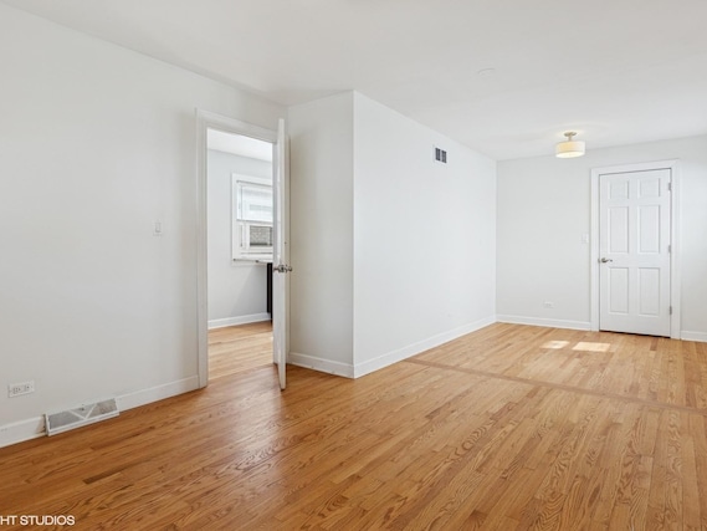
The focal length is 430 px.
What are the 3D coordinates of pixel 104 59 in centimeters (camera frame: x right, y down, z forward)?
(-169, -140, 297)

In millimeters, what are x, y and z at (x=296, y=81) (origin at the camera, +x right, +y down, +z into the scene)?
(-475, -1542, 3595)

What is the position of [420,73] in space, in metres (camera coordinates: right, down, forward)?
(0.54, -1.53, 3.39)

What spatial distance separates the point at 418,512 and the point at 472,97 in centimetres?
343

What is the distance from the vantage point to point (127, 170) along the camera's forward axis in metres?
3.10

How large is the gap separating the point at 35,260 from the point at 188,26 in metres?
1.73

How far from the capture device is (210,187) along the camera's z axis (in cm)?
632

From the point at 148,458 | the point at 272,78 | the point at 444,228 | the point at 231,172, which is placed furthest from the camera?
the point at 231,172

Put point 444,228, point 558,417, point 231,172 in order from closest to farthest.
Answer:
point 558,417 < point 444,228 < point 231,172

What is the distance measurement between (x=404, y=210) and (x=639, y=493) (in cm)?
311

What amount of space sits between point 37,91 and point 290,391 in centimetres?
264

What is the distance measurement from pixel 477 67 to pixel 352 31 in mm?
1081

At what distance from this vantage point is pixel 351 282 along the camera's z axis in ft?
12.6

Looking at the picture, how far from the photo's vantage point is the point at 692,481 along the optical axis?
2.01 meters

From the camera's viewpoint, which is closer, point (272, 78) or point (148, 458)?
point (148, 458)

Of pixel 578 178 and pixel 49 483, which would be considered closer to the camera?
pixel 49 483

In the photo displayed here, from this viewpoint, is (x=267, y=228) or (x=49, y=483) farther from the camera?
(x=267, y=228)

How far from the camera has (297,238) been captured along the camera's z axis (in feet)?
13.9

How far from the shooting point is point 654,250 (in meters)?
5.40

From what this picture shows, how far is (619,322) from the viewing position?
5712mm

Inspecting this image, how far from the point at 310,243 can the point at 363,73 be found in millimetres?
1583

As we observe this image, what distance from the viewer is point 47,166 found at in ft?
8.96

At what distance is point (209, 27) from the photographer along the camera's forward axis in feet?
9.04
